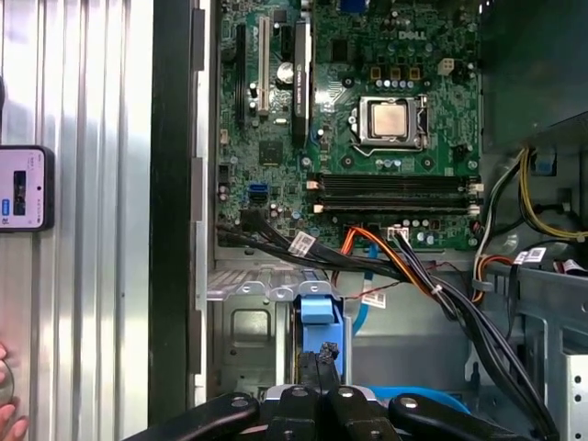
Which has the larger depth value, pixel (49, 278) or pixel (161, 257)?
pixel (49, 278)
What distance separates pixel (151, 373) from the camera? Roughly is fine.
around 0.17 m
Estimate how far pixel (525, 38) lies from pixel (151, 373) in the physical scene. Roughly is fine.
around 0.36 m
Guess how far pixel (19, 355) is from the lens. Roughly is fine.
around 0.34 m
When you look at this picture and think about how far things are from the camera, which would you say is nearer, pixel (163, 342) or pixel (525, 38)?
pixel (163, 342)
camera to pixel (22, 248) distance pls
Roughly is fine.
around 0.34 m
